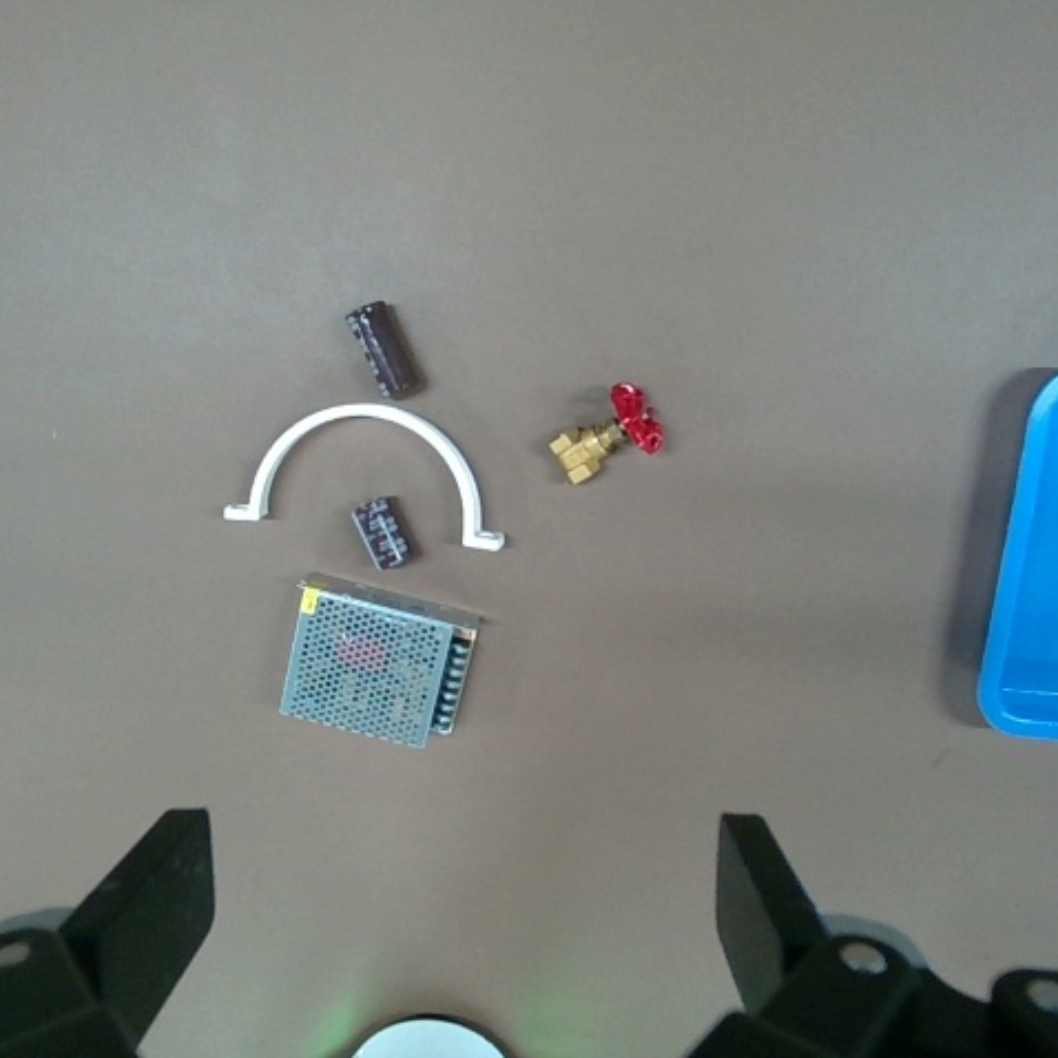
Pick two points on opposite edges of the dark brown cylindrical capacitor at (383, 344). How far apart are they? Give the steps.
Real size ~ 6.5 cm
Endpoints: (364, 306), (407, 393)
Apparent size = sqrt((407 - 364)**2 + (393 - 306)**2) = 97 px
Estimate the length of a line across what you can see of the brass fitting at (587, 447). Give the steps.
Real size ~ 4.7 cm
Endpoints: (561, 463), (621, 429)
Apparent size = sqrt((621 - 561)**2 + (463 - 429)**2) = 69 px
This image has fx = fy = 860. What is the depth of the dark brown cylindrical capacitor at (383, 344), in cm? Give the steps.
Depth = focal length * real size / apparent size = 860 * 6.5 / 97 = 57.6 cm
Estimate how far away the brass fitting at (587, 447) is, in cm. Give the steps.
Depth = focal length * real size / apparent size = 860 * 4.7 / 69 = 58.6 cm
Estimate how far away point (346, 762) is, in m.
0.669
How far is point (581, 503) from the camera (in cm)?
62.1
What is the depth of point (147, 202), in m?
0.591
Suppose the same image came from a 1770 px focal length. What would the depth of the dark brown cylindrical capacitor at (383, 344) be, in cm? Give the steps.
Depth = focal length * real size / apparent size = 1770 * 6.5 / 97 = 118.6 cm
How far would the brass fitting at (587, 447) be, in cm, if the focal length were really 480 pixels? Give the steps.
Depth = focal length * real size / apparent size = 480 * 4.7 / 69 = 32.7 cm
